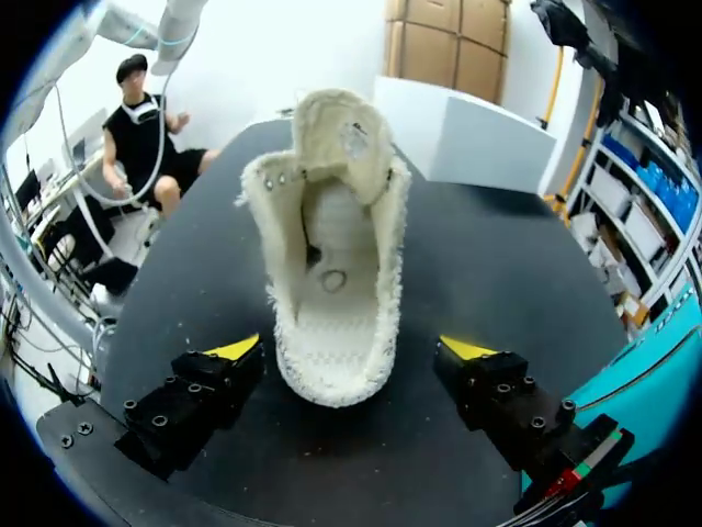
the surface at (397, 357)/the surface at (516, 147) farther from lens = The surface at (516, 147).
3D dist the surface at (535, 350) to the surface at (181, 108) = 1986 millimeters.
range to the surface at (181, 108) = 1042 millimeters.
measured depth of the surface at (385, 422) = 122 millimeters.
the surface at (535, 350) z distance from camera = 151 millimeters.
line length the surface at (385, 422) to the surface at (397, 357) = 48 millimeters.
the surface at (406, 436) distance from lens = 114 millimeters.
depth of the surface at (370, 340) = 148 millimeters.
